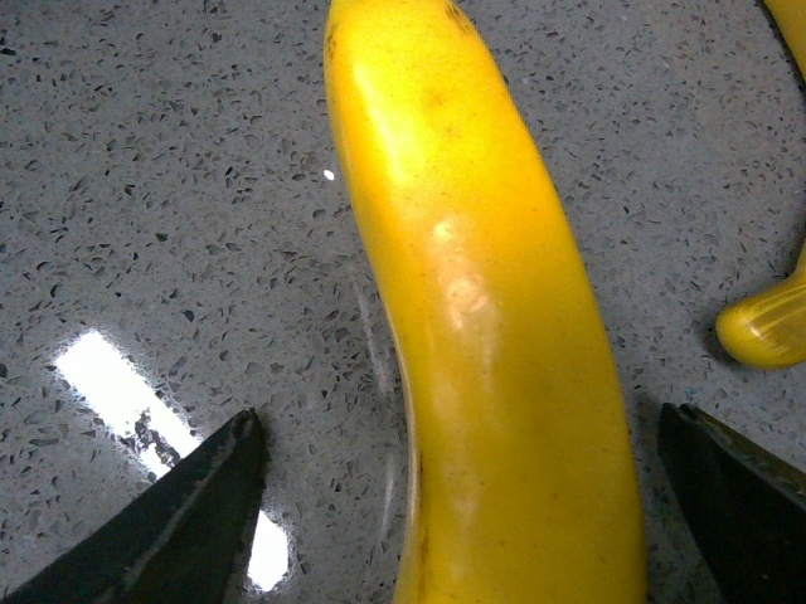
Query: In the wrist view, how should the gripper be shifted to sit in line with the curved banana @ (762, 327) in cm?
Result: 7 right, then 1 up
